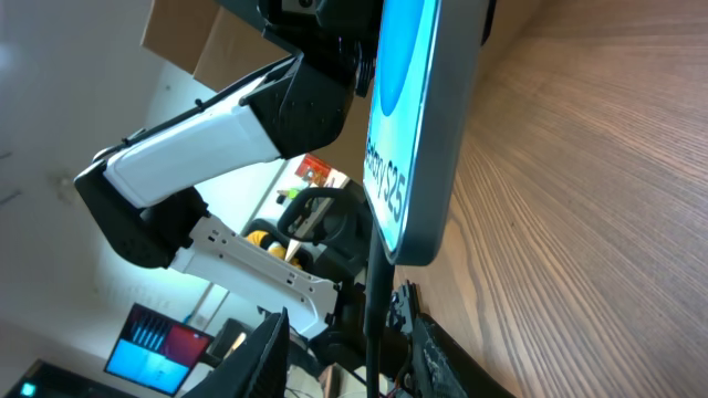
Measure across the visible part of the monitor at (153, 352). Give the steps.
Actual size ≈ 32.4 cm
Edges: (118, 336), (192, 369)
Size in the image = sqrt((192 - 118)^2 + (369 - 336)^2) = 81 px
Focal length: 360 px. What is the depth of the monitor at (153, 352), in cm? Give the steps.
Distance = focal length * actual size / size in the image = 360 * 32.4 / 81 = 144.0 cm
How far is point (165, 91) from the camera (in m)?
2.34
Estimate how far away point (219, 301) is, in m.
3.12
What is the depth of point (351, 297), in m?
0.47
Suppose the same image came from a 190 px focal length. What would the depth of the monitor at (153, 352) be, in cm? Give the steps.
Distance = focal length * actual size / size in the image = 190 * 32.4 / 81 = 76.0 cm
